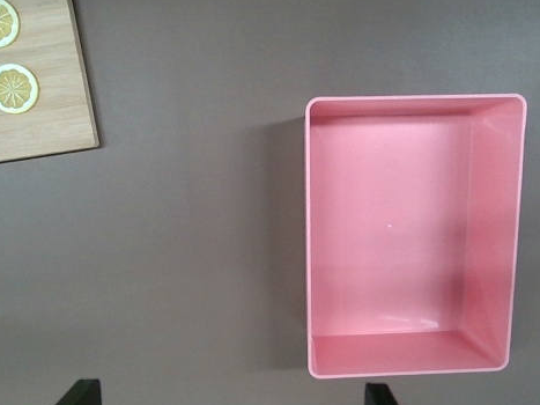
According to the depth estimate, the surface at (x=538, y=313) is 62.5 cm from the camera.
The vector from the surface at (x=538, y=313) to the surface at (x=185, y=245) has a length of 50.4 cm.
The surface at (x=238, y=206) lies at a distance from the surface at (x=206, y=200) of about 4.3 cm.
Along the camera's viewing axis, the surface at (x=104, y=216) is 58.7 cm out.
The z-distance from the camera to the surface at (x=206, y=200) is 59.0 cm.
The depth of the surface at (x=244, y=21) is 56.9 cm.
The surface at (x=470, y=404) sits 63.6 cm from the camera.
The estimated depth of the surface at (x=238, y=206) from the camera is 59.3 cm.
